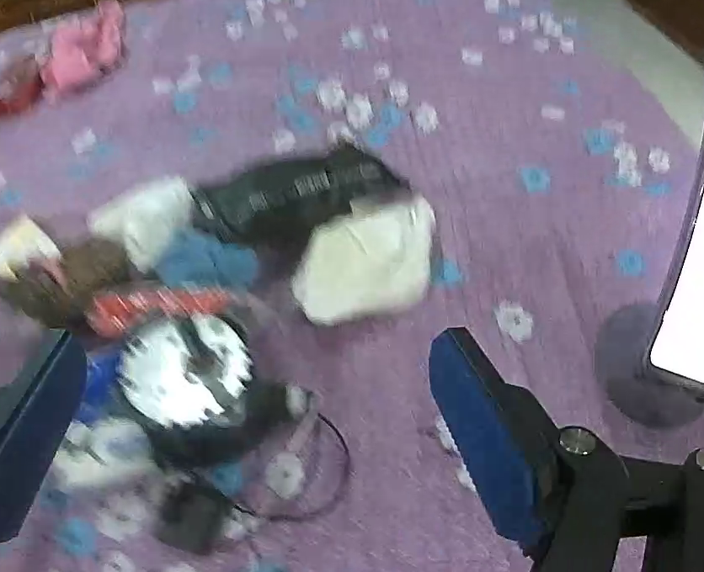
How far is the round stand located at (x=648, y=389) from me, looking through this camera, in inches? about 9.7 inches
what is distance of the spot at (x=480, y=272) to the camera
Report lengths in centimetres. about 30.8 centimetres
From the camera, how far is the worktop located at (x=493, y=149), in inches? about 15.0 inches
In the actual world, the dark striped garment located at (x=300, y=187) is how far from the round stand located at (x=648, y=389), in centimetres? about 23.3 centimetres
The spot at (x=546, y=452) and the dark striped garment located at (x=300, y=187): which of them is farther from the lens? the dark striped garment located at (x=300, y=187)
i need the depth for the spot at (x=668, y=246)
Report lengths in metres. about 0.310 metres
